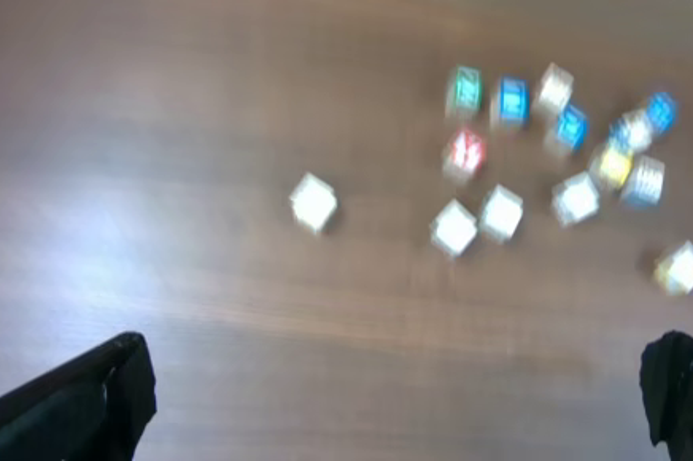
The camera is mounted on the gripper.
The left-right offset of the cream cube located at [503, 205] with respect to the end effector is nine centimetres right.
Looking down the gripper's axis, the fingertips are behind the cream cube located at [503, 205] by thirty-seven centimetres.
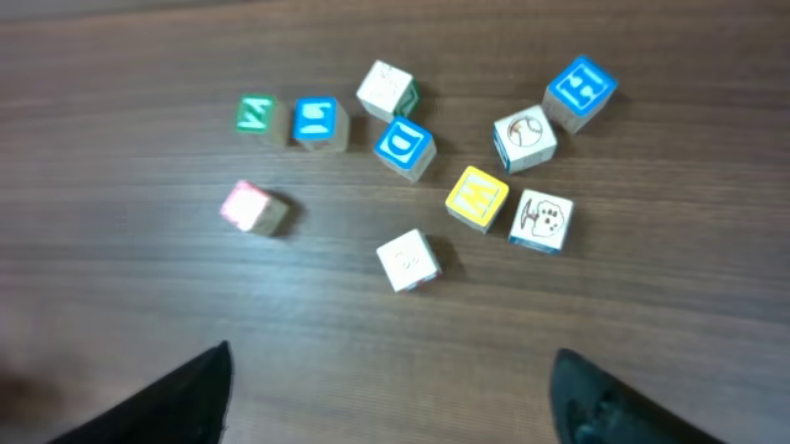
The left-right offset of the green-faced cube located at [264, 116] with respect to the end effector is ten centimetres left.
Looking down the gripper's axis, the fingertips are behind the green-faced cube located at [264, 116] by twenty-three centimetres.
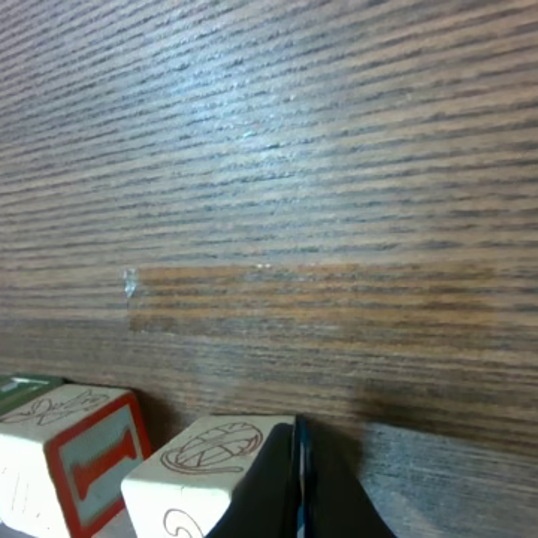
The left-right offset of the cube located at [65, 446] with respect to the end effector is six centimetres left.
